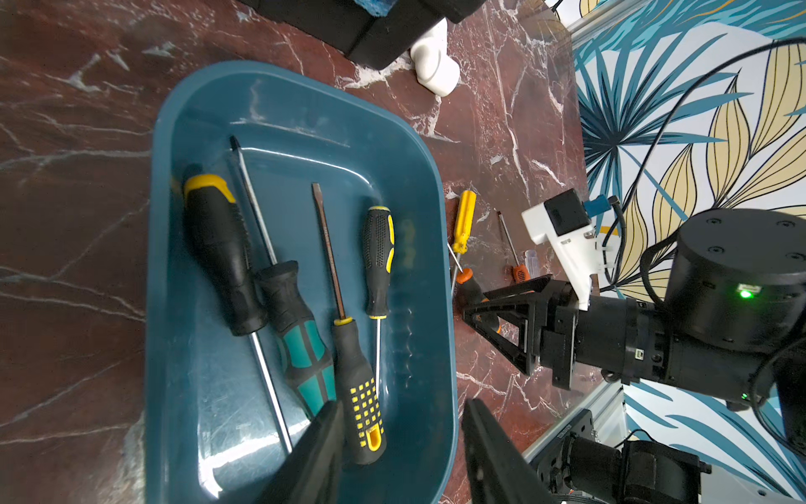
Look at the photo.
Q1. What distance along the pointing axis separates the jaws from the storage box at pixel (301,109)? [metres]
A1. ~0.121 m.

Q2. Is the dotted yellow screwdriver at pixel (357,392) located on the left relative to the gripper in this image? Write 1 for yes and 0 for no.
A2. 1

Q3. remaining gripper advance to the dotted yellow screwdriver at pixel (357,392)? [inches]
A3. ~2.7 in.

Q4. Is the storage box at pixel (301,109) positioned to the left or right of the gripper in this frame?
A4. Left.

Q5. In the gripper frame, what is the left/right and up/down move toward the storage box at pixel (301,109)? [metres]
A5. 0.059 m to the left and 0.083 m up.

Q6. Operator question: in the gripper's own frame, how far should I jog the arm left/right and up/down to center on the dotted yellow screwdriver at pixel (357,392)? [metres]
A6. 0.031 m to the left and 0.080 m down.

